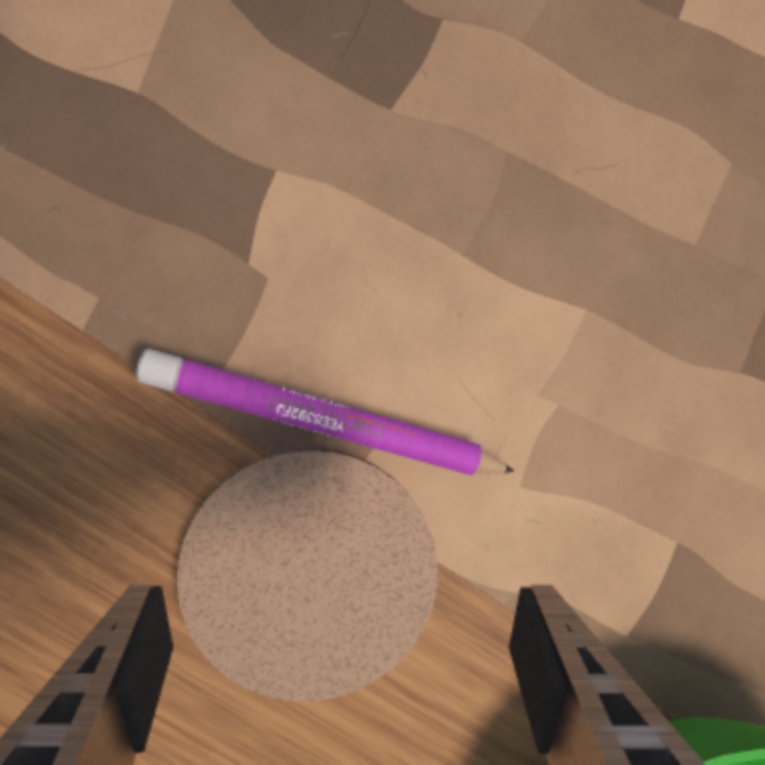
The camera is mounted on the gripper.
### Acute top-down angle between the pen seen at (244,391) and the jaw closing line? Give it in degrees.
17

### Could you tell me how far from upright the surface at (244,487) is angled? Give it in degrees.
89

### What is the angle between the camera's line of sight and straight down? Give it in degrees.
11

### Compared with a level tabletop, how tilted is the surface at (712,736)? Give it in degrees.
74

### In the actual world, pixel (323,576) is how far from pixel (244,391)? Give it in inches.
3

